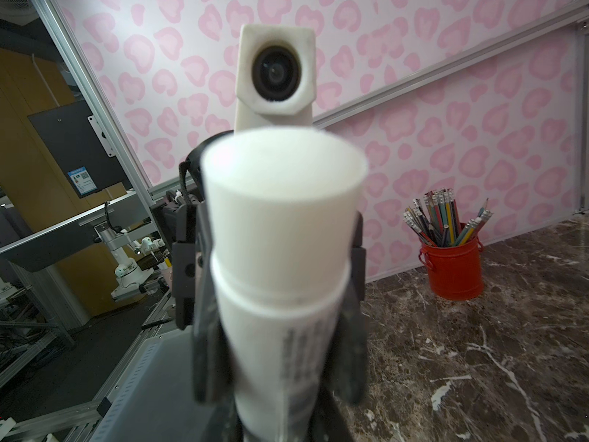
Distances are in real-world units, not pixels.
Q: What's the as-the-crow-flies distance from the spot at pixel [556, 378] to the spot at pixel [159, 181]?
A: 80.5 cm
Q: Is the spot at pixel [567, 34] more remote from the camera than the spot at pixel [486, 413]? Return a boolean.
A: true
Q: Need the farther of the spot at pixel [468, 144] and the spot at pixel [420, 336] from the camera.
A: the spot at pixel [468, 144]
Q: Would the spot at pixel [485, 211] be more than 20 cm from the camera in this shot? Return a boolean.
A: true
Q: how far is the spot at pixel [486, 413] from the spot at pixel [567, 34] in real life
A: 70.6 cm
Q: If I'm looking through this camera, how far away is the spot at pixel [556, 378]?
A: 35.7 cm
Q: Estimate the distance between the camera and the spot at pixel [159, 181].
A: 62.6 cm
